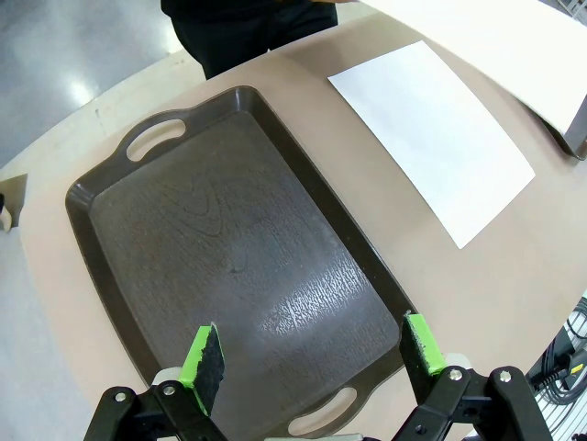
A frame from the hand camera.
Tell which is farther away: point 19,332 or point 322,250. point 19,332
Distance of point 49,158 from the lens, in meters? 1.392
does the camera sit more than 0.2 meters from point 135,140 Yep
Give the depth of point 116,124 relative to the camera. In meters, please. 1.459
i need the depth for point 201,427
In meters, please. 0.076
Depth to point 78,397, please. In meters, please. 1.133
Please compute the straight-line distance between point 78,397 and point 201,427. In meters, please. 1.581
